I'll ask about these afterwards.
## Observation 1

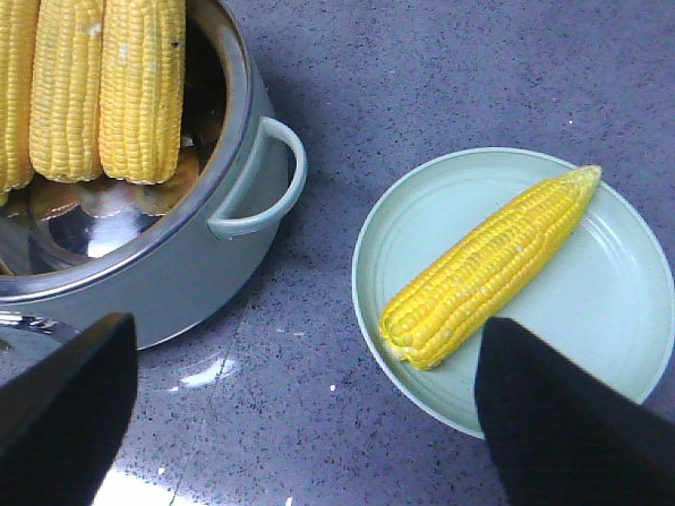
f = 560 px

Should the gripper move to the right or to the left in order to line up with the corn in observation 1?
right
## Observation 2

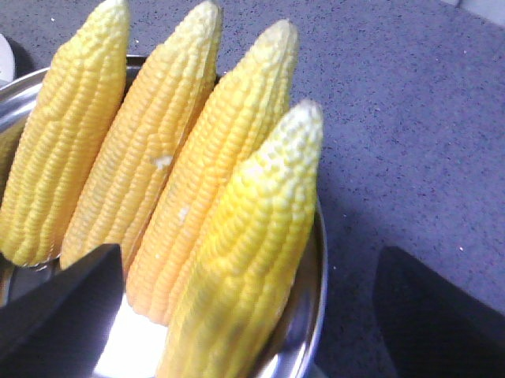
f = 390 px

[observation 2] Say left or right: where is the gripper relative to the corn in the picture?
right
